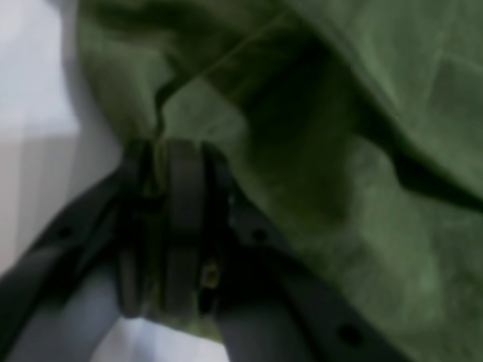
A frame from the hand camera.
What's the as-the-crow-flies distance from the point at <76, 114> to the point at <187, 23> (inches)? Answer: 1.8 inches
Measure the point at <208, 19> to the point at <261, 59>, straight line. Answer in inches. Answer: 0.8 inches
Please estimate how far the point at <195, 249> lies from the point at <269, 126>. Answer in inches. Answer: 2.3 inches
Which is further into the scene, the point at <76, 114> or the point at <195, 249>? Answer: The point at <76, 114>
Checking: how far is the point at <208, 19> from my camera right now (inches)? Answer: 5.1 inches
